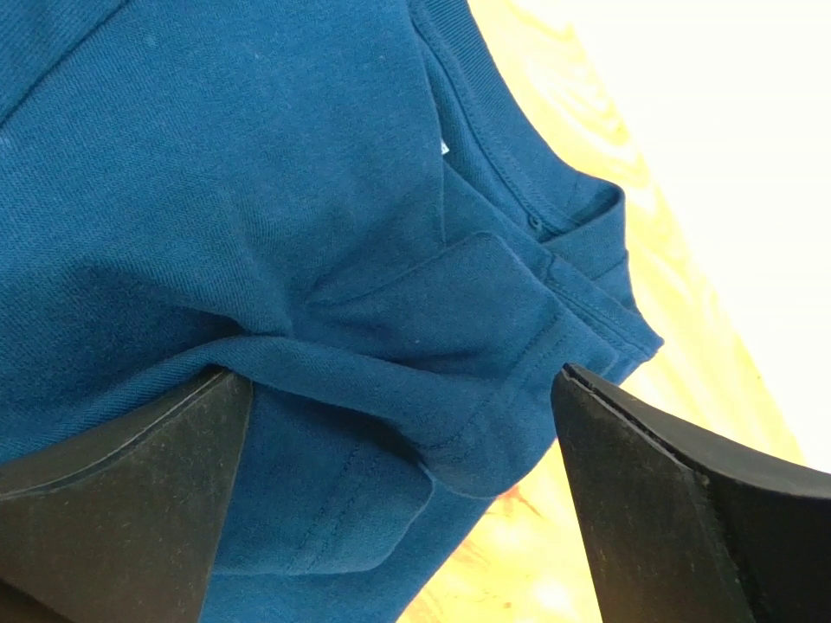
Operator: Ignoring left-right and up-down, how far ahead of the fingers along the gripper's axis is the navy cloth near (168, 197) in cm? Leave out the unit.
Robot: 1.9
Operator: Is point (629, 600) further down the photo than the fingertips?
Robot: yes
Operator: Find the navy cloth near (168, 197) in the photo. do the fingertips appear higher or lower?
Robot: lower
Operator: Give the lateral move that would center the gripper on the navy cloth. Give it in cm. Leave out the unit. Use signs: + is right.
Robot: -5.3
